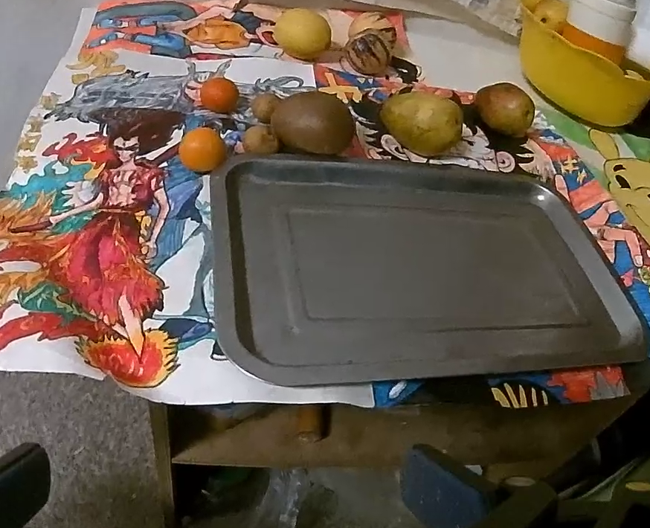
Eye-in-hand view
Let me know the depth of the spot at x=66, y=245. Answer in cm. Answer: 33.3 cm from the camera.
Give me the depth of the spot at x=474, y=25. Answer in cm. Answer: The camera is 66.8 cm from the spot at x=474, y=25.
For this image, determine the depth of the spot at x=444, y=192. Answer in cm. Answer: Approximately 44.4 cm.
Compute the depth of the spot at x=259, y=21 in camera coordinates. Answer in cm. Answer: Close to 60.7 cm.
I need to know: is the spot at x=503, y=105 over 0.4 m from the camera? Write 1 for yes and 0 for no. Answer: 1
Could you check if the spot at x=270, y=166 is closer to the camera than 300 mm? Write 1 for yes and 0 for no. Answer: 0
